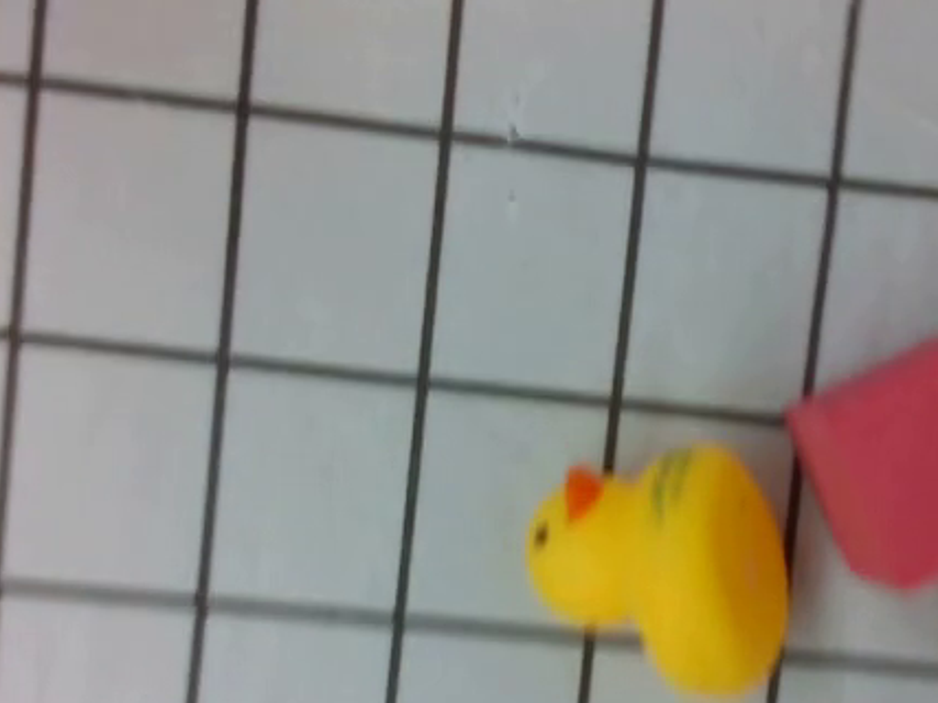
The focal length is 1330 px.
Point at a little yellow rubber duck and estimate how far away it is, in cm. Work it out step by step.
Pixel: (673, 550)
Edges: (563, 485), (785, 618)
Span in the image = √((785 - 563)² + (618 - 485)²) = 259 px
True span ≈ 4.9 cm
Distance = focal length × true span / span in the image = 1330 × 4.9 / 259 = 25.2 cm
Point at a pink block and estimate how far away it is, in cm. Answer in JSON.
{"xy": [928, 462], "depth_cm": 24.6}
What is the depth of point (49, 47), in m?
0.257
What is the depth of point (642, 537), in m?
0.240
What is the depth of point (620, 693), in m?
0.278
